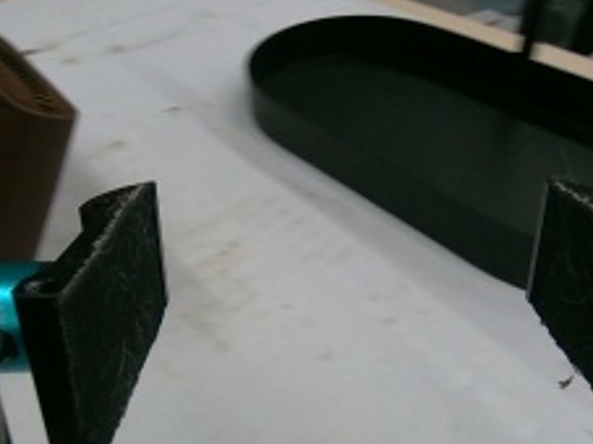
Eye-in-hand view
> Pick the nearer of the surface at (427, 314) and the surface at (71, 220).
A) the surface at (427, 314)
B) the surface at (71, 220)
A
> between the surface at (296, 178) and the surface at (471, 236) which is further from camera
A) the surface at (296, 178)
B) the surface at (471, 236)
A
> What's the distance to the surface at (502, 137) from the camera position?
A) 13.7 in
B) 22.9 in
A
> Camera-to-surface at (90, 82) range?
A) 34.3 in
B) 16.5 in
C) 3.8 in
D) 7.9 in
B
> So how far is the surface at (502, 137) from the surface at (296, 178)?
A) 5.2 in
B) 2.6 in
A
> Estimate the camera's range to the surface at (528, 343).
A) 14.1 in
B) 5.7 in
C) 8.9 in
C
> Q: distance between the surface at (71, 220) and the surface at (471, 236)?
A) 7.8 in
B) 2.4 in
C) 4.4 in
A
